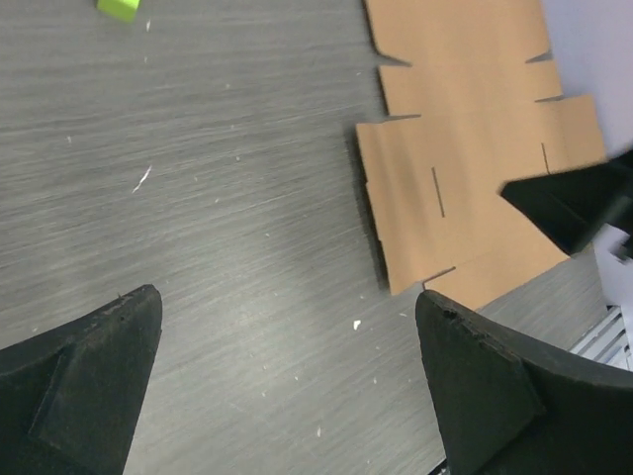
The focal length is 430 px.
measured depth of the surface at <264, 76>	38.9 centimeters
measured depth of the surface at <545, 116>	66.1 centimeters
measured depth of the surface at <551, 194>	31.6 centimeters
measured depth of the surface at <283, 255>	38.6 centimeters
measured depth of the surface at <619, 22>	63.7 centimeters
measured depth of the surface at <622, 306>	75.8 centimeters
